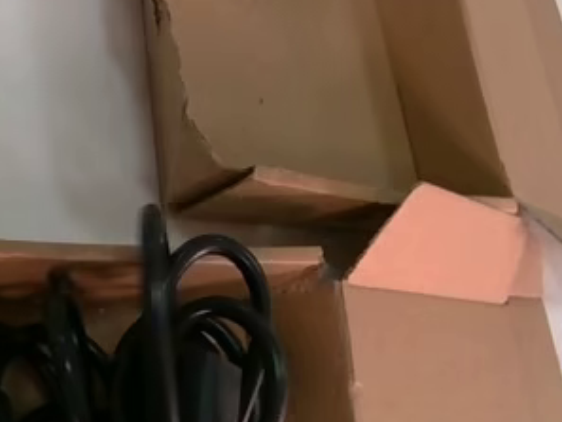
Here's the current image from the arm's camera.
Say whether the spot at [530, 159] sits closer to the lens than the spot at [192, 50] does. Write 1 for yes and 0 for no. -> 0
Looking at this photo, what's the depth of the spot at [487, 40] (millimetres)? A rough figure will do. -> 438 mm
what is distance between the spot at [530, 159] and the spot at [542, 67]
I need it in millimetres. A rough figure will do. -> 140 mm
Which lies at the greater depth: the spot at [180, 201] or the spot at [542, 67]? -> The spot at [542, 67]
